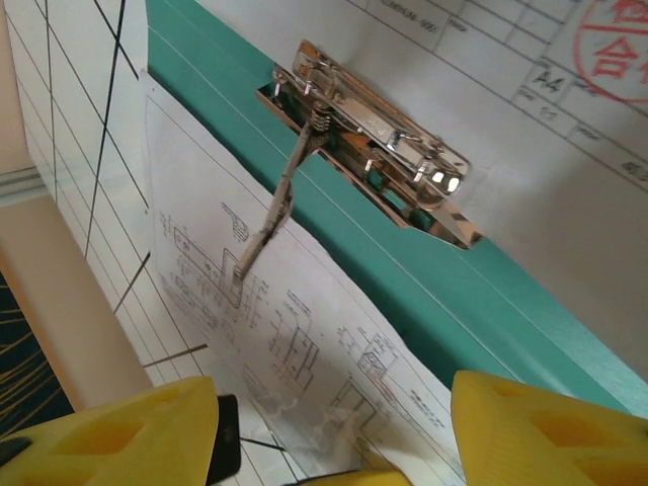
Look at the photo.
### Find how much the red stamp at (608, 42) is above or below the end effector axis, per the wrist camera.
7.4 cm up

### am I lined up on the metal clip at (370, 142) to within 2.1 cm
no

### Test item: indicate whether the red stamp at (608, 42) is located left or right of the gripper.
right

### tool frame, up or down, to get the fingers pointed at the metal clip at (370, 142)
up

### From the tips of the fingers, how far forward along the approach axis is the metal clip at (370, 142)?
7.0 cm

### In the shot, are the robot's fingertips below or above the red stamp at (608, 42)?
below

